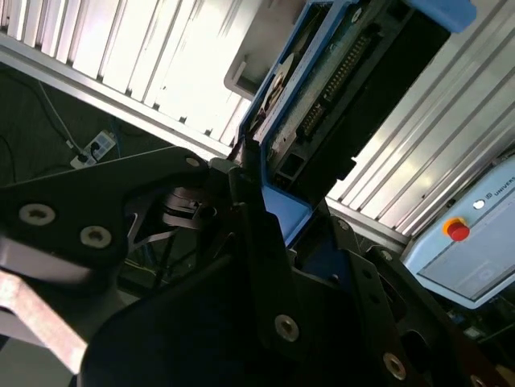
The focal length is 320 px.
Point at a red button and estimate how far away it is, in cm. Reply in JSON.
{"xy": [459, 231], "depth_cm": 48.9}
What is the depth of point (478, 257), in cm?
55.0
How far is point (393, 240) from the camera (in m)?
0.574
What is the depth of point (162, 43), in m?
0.405
